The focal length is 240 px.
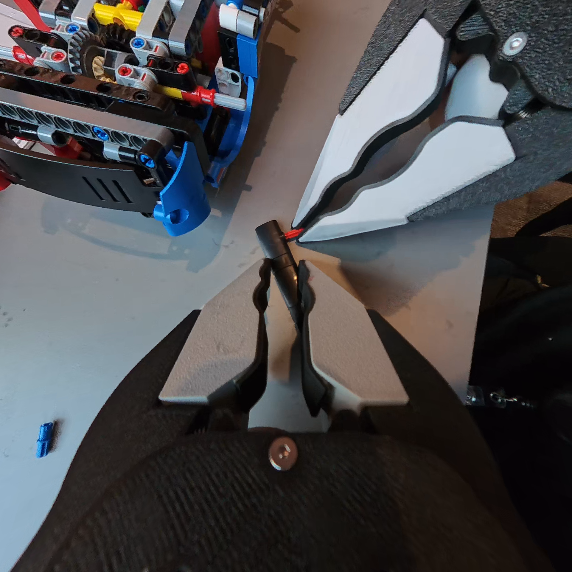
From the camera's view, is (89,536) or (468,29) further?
(468,29)

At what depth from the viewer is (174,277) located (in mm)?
152

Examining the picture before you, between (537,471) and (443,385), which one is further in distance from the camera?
(537,471)

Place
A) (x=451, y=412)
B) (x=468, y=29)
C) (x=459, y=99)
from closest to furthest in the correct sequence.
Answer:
(x=451, y=412)
(x=468, y=29)
(x=459, y=99)

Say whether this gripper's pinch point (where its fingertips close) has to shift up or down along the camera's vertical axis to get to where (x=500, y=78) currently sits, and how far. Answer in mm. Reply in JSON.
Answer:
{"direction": "up", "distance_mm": 65}

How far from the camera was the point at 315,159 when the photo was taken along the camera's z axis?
17.3cm

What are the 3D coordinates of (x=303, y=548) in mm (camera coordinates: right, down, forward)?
(3, 42, 39)

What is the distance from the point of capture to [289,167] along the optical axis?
0.171 m

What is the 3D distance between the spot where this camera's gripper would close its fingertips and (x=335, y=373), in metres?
0.093

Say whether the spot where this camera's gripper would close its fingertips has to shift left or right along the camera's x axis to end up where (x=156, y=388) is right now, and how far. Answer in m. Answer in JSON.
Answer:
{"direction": "left", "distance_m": 0.036}

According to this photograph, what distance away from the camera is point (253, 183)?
0.551ft

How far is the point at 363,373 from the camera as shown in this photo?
7.1 cm

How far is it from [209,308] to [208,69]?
0.153 meters

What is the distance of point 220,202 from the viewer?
164 millimetres

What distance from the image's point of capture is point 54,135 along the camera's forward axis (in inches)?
4.39

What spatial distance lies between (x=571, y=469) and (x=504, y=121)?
16.1 centimetres

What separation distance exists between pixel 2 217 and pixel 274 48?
0.234 m

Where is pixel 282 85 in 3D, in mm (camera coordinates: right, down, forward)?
(-3, -156, 186)

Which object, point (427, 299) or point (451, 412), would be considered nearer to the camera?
point (451, 412)

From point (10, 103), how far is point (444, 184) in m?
0.177

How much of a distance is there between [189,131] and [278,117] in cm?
11.3

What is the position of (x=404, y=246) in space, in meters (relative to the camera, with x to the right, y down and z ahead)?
(0.078, -0.026, 0.159)

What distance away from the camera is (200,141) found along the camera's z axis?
0.101 meters

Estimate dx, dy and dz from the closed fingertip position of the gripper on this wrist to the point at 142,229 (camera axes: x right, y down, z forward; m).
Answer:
(-0.095, -0.023, 0.007)

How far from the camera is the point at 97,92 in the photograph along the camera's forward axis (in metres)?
0.099

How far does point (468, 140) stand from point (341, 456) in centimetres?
11.8

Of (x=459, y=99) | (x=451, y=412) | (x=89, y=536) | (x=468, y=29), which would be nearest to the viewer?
(x=89, y=536)
